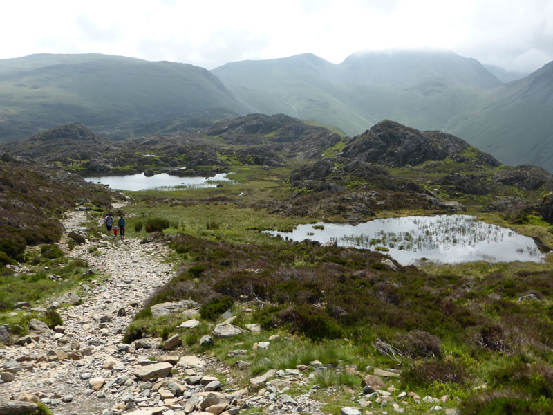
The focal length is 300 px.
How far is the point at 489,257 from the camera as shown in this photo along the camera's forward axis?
121ft

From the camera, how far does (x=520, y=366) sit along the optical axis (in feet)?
26.2

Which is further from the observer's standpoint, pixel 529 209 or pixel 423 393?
pixel 529 209

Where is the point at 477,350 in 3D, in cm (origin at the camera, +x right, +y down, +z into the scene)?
(677, 480, 994)

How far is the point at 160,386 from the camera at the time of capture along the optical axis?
25.4ft

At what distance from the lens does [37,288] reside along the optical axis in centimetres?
1566

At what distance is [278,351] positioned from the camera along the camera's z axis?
30.0ft

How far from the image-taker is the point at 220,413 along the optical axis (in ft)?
21.4

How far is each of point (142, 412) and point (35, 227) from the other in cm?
2591

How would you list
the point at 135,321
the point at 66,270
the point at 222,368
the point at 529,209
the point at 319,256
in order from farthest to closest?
the point at 529,209 → the point at 319,256 → the point at 66,270 → the point at 135,321 → the point at 222,368

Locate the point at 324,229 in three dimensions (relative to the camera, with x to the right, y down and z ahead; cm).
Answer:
(862, 403, 5303)

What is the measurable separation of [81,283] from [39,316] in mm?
6378

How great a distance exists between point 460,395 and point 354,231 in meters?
45.8

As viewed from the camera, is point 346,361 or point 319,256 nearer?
point 346,361

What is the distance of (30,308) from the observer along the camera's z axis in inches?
521

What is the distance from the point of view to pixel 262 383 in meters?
7.55

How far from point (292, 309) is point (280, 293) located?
2.80m

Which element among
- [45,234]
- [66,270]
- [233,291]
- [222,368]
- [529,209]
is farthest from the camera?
[529,209]

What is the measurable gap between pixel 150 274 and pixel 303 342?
586 inches

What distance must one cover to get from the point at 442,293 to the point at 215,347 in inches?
582

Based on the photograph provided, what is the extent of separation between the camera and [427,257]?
37.0m

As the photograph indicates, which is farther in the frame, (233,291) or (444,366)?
(233,291)

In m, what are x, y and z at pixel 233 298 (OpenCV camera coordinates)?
(-2.12, 4.54, 14.77)
